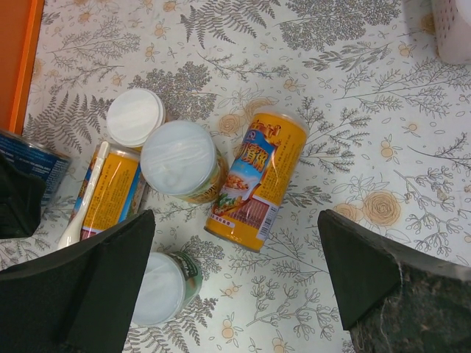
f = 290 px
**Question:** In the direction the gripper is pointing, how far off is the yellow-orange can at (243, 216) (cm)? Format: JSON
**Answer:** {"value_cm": 6.9}

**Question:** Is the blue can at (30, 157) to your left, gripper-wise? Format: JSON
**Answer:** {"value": true}

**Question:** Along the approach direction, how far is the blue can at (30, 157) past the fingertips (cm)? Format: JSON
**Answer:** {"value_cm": 14.4}

